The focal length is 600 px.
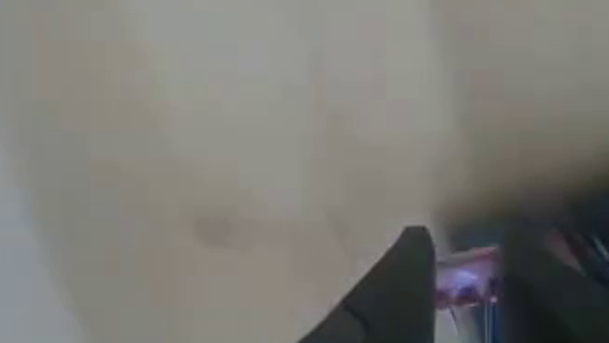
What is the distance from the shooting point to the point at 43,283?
202mm

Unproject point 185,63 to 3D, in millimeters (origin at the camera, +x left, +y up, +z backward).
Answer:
(36, 34, -198)

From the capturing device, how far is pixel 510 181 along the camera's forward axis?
197 millimetres

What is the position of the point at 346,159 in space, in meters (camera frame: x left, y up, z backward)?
(-0.014, 0.004, -0.198)

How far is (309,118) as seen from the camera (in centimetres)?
19.7

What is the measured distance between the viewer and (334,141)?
0.198 metres

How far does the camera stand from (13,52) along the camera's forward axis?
199mm

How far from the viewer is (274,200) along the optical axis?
0.653 feet

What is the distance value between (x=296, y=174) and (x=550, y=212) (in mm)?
88

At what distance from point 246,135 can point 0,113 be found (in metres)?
0.073

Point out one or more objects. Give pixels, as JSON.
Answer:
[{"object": "tiny pink binder clip", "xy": [464, 294]}]

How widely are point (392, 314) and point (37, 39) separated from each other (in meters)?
0.166

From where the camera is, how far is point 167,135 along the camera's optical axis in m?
0.199

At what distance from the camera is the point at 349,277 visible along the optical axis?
200mm

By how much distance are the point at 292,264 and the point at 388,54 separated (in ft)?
0.249
